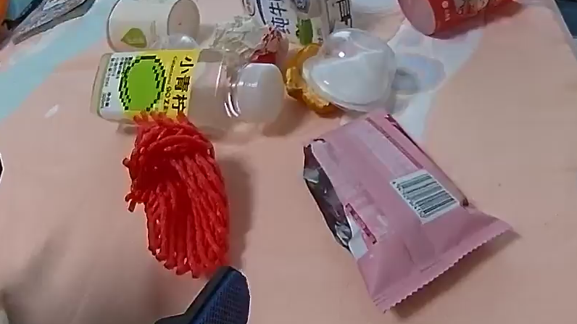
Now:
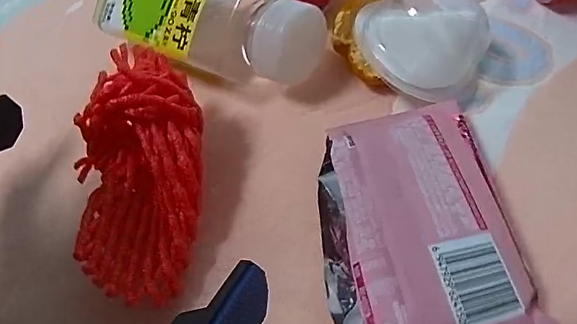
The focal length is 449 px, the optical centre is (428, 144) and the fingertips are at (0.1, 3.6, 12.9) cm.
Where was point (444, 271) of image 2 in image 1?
[403, 192]
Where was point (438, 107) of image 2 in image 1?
[373, 113]
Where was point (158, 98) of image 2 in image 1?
[187, 136]
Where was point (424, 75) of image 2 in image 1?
[358, 95]
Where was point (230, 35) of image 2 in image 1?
[218, 96]
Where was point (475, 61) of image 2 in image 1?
[389, 82]
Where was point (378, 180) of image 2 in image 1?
[348, 157]
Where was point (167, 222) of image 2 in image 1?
[209, 219]
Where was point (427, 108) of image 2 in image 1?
[365, 115]
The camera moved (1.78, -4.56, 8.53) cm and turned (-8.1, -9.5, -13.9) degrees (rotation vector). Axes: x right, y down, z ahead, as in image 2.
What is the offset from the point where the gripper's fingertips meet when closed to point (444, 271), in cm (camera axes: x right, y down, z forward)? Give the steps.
Match in image 1: (403, 192)
Lens distortion: small
With the camera's turn undone = (403, 192) rotated by (8.1, 9.5, 13.9) degrees = (474, 130)
Parallax in y = 130 - 271 = -141 px
Pixels from centre = 130 - 144 = -14 px
Depth = (focal length × move down - pixels from centre × move ahead) / parallax = (449 × (-4.56) - (-14) × 8.53) / (-141) = (-2047.44 - (-119.42)) / (-141) = -1928.02 / (-141) = 13.7 cm
Right of the camera = (x - centre x) × depth / focal length = (444 - 428) × 13.7 / 449 = 0.5 cm
Down from the camera = (y - centre y) × depth / focal length = (271 - 144) × 13.7 / 449 = 3.9 cm
Offset = (right, down, depth) - fingertips = (0.5, 3.9, 13.7) - (0.1, 3.6, 12.9) = (0.4, 0.3, 0.8) cm
Between the fingers? maybe
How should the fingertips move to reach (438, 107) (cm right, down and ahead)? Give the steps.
Match in image 1: (373, 113)
Lens distortion: small
With the camera's turn undone = (373, 113) rotated by (8.1, 9.5, 13.9) degrees = (464, 45)
Parallax in y = 45 - 107 = -62 px
Pixels from centre = 45 - 144 = -99 px
Depth = (focal length × move down - pixels from centre × move ahead) / parallax = (449 × (-4.56) - (-99) × 8.53) / (-62) = (-2047.44 - (-844.47)) / (-62) = -1202.97 / (-62) = 19.4 cm
Right of the camera = (x - centre x) × depth / focal length = (438 - 428) × 19.4 / 449 = 0.4 cm
Down from the camera = (y - centre y) × depth / focal length = (107 - 144) × 19.4 / 449 = -1.6 cm
Offset = (right, down, depth) - fingertips = (0.4, -1.6, 19.4) - (0.1, 3.6, 12.9) = (0.3, -5.2, 6.5) cm
Between the fingers? no
